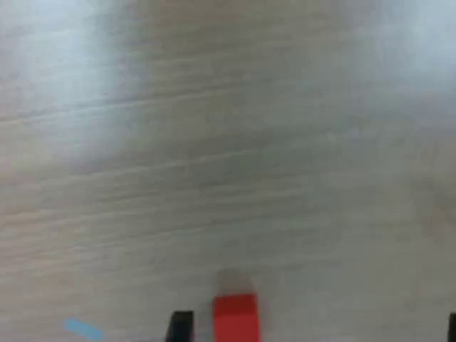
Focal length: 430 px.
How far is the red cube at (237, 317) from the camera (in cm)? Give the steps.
Real size ≈ 2.5 cm
Edges: (212, 317), (258, 317)
Size in pixels = 258 − 212 = 46 px
Distance from the camera = focal length × real size ÷ size in pixels = 430 × 2.5 ÷ 46 = 23.4 cm
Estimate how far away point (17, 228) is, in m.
0.257
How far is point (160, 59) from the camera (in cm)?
24.7
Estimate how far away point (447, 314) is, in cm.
26.8
